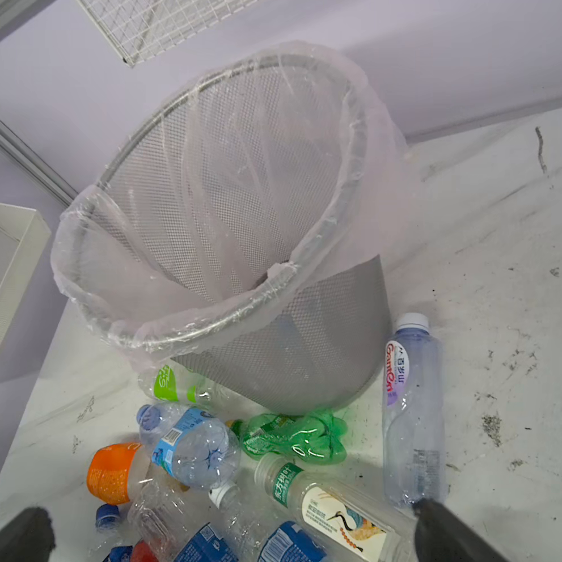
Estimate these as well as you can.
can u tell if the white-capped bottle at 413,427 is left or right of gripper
right
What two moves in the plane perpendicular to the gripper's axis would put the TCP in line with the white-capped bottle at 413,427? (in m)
right: 0.181 meters, then down: 0.176 meters
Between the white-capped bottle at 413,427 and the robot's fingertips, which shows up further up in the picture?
the white-capped bottle at 413,427
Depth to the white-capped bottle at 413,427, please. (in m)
0.366 meters
